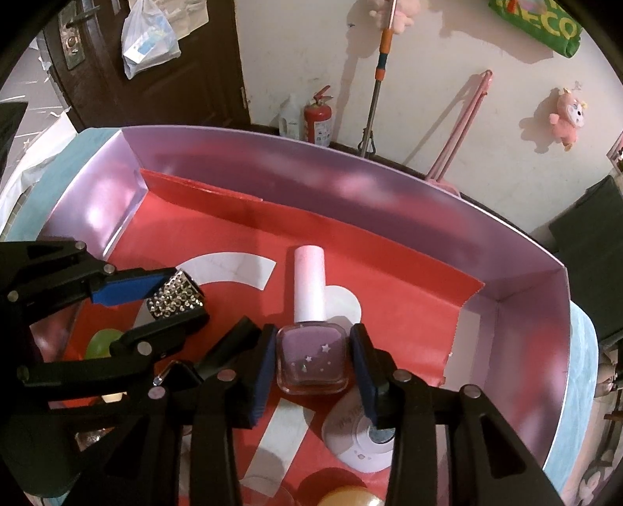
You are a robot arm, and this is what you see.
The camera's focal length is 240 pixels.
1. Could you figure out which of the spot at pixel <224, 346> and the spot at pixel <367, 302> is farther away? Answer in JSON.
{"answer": "spot at pixel <367, 302>"}
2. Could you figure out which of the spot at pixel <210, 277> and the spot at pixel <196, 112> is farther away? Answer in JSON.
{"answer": "spot at pixel <196, 112>"}
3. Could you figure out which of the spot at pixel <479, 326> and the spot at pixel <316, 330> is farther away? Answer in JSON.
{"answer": "spot at pixel <479, 326>"}
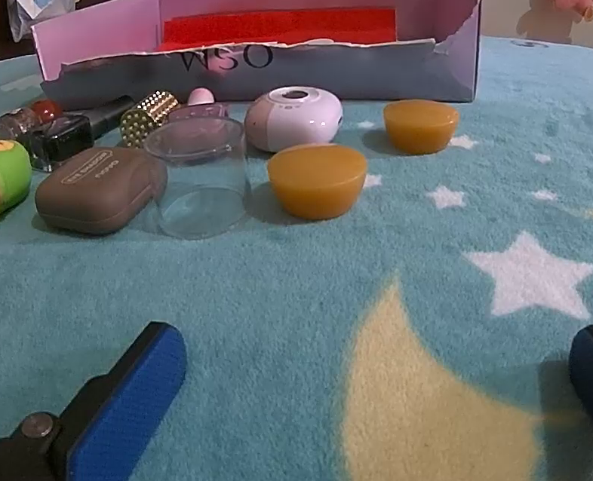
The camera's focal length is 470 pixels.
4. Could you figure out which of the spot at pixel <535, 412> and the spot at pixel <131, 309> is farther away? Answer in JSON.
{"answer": "spot at pixel <131, 309>"}
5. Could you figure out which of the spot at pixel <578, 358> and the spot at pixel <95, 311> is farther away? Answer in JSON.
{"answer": "spot at pixel <95, 311>"}
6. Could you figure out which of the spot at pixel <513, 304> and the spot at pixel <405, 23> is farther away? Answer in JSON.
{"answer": "spot at pixel <405, 23>"}
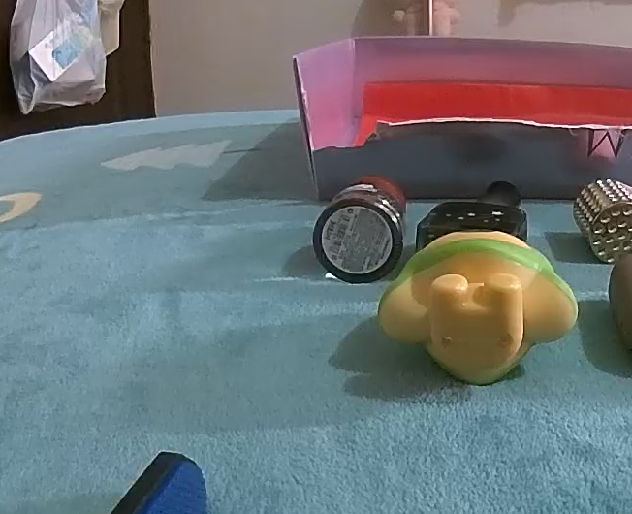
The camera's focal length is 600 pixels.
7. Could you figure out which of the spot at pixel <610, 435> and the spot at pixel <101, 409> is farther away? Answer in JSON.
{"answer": "spot at pixel <101, 409>"}
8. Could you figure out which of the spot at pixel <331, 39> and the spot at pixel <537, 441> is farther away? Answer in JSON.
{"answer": "spot at pixel <331, 39>"}
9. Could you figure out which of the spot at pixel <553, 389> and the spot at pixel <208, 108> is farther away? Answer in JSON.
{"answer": "spot at pixel <208, 108>"}
